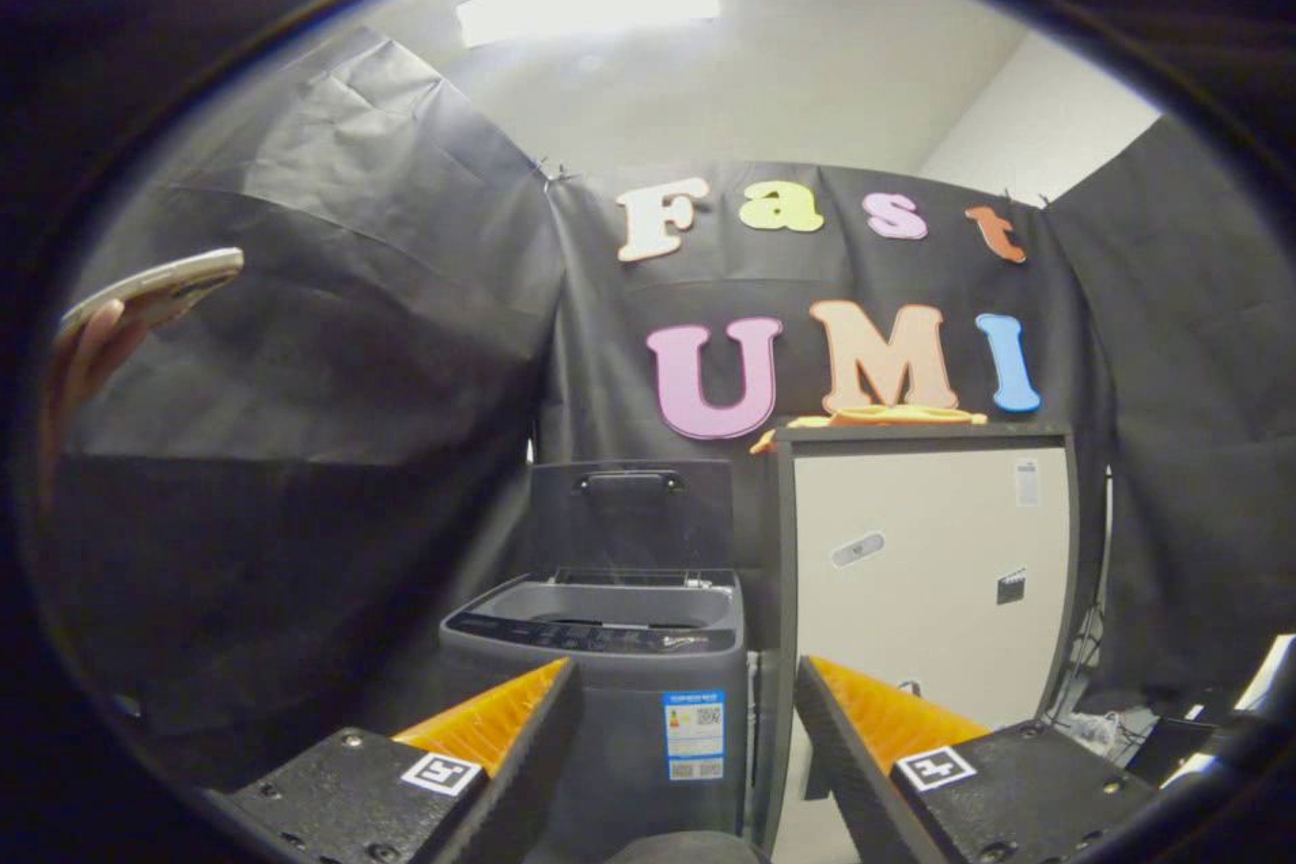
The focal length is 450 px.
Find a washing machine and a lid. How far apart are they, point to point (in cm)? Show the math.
Washing machine: pixel (626, 601), depth ≈ 67.2 cm
Lid: pixel (626, 515), depth ≈ 71.1 cm
Gap across the image ≈ 15.3 cm
Depth gap = 71.1 - 67.2 = 3.9 cm
Distance = √(gap across the image² + depth gap²) = √(15.3² + 3.9²) = 15.8 cm
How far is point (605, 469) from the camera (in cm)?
71.8
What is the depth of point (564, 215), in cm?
100.3
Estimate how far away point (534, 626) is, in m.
0.484
